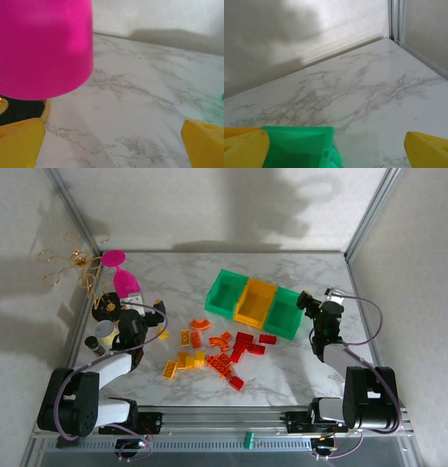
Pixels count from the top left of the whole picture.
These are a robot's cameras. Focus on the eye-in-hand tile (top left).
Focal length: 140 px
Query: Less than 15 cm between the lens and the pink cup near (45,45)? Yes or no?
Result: yes
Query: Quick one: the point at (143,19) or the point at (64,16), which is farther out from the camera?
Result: the point at (143,19)
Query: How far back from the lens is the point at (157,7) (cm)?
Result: 38.8 cm
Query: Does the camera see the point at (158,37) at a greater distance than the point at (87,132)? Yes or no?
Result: yes
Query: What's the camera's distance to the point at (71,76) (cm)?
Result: 9.3 cm
